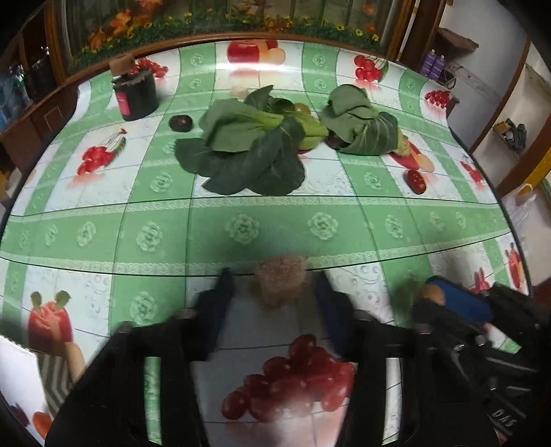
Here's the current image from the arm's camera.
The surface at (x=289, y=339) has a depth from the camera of 11.3 cm.
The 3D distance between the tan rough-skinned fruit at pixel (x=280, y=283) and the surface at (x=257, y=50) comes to 33.4 cm.
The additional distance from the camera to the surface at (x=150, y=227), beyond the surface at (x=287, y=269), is 2.1 cm.
